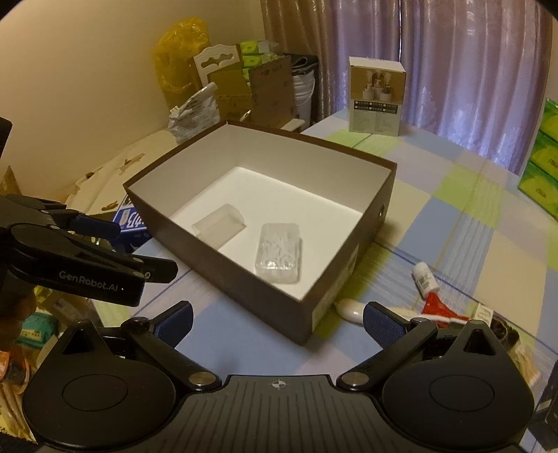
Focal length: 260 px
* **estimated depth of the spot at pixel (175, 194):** 44.0 cm
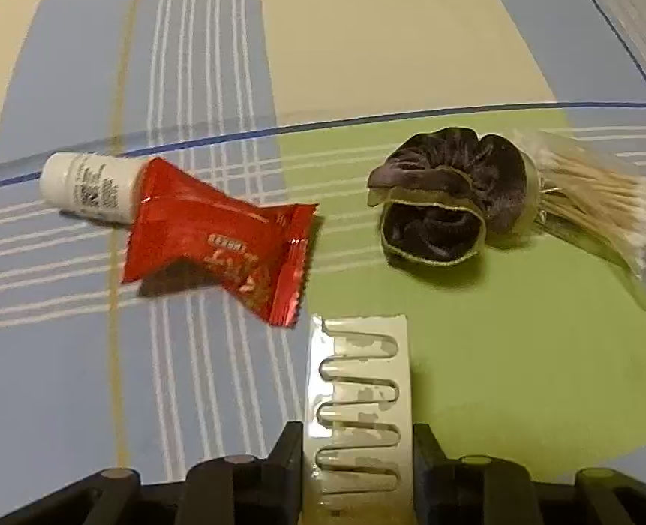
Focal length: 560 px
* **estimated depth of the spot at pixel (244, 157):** 23.7 cm
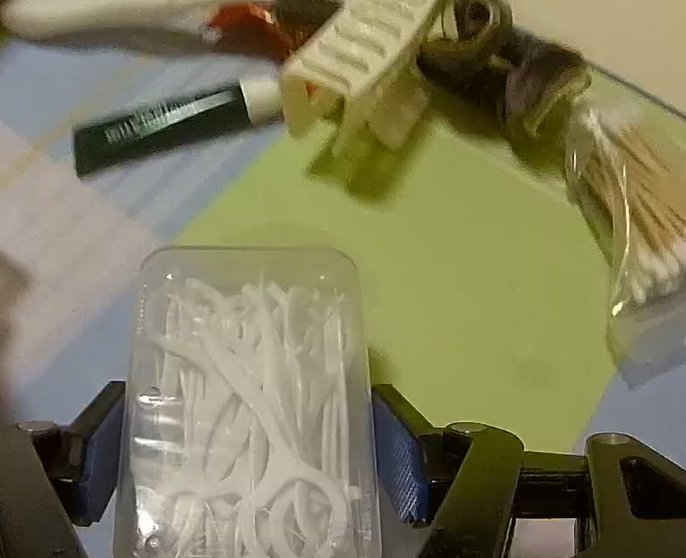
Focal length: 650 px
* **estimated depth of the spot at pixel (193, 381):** 12.3 cm
